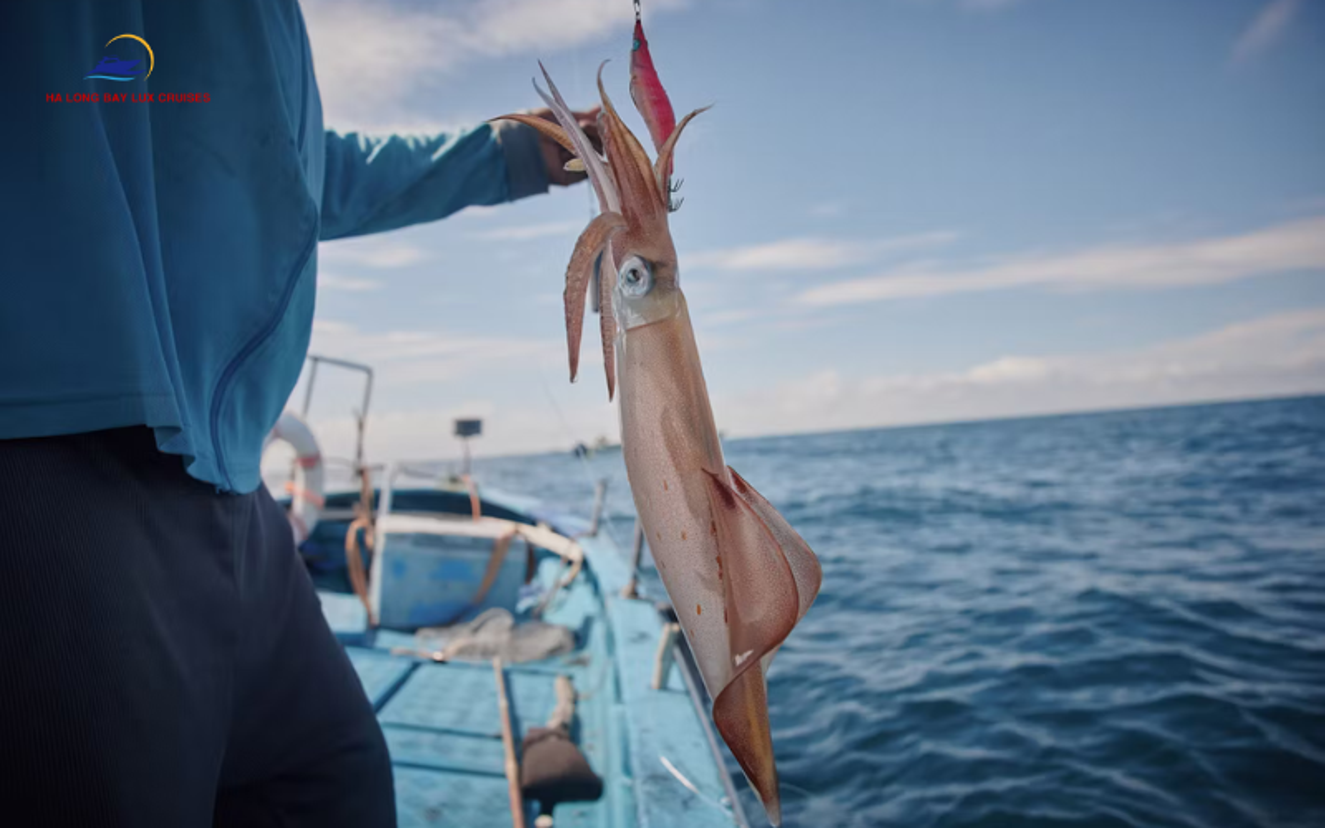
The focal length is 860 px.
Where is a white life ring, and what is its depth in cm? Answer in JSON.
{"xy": [303, 474], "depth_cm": 427.8}
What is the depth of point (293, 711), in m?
1.034
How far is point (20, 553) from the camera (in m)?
0.728
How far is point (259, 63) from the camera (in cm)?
89.7
